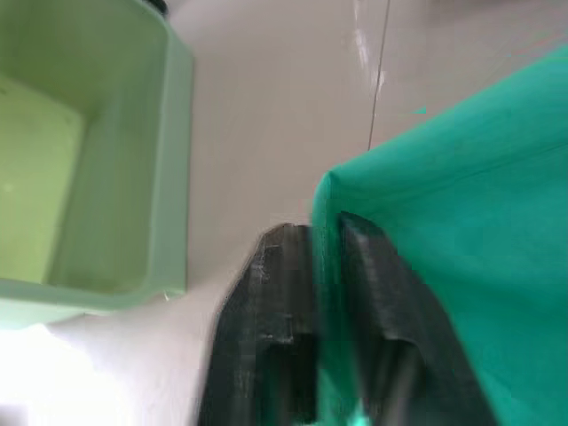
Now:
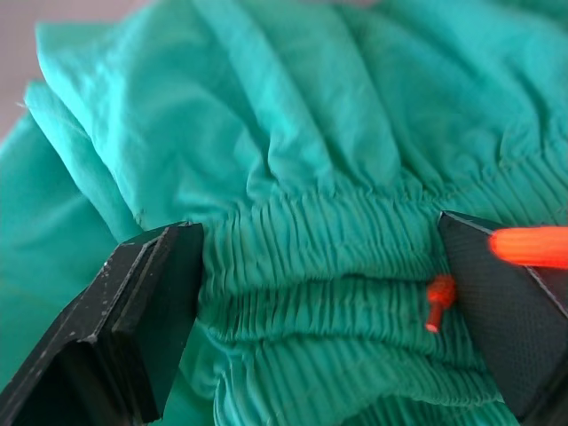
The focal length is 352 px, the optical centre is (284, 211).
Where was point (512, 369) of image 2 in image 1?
on the gripper
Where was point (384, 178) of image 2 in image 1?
out of view
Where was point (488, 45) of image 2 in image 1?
out of view
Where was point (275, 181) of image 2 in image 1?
out of view
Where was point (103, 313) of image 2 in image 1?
on the gripper
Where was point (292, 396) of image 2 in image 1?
out of view
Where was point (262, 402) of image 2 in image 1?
out of view
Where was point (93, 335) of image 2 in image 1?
on the gripper
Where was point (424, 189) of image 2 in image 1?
out of view
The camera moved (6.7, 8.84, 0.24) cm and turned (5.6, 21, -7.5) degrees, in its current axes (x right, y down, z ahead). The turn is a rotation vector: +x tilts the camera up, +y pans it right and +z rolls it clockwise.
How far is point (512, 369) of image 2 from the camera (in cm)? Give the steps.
Match in image 1: it moves with the camera, so can't triangulate
Estimated depth ≈ 6.7 cm
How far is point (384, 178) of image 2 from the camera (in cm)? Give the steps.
Match in image 1: out of view, so can't triangulate
Estimated depth ≈ 9.7 cm
